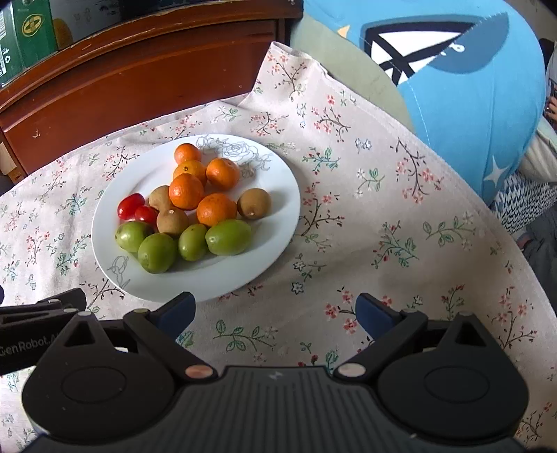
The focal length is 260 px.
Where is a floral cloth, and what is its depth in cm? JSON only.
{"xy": [391, 225], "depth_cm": 21.2}
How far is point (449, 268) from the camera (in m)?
0.178
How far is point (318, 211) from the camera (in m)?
0.243
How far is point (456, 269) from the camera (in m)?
0.173
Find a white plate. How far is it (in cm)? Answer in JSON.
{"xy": [211, 277], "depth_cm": 19.1}
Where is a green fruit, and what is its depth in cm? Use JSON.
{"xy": [229, 236], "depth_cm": 19.0}
